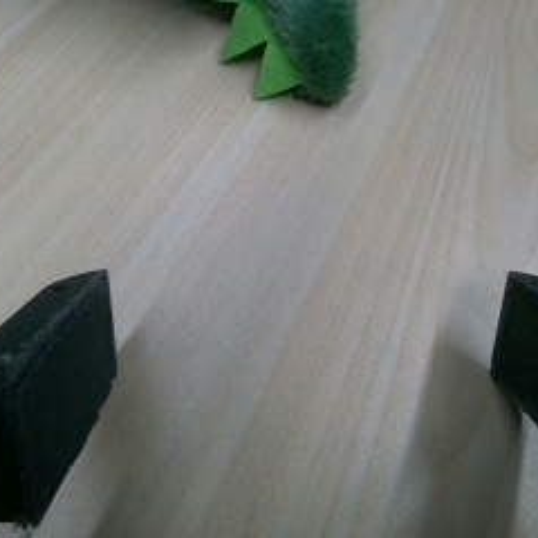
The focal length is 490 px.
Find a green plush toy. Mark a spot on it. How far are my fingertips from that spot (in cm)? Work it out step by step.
Where the fingertips would meet: at (303, 301), depth ≈ 11.4 cm
Green plush toy: at (303, 30), depth ≈ 12.9 cm
Forward = object depth − fingertip depth = 12.9 − 11.4 = 1.5 cm
Right of the fingertips ≈ 0.1 cm
Down from the fingertips ≈ -7.1 cm
Straight-line distance = √(forward² + right² + down²) = √(1.5² + 0.1² + (-7.1)²) = 7.3 cm
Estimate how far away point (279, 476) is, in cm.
9.5
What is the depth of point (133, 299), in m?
0.11
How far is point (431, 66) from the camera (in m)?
0.15
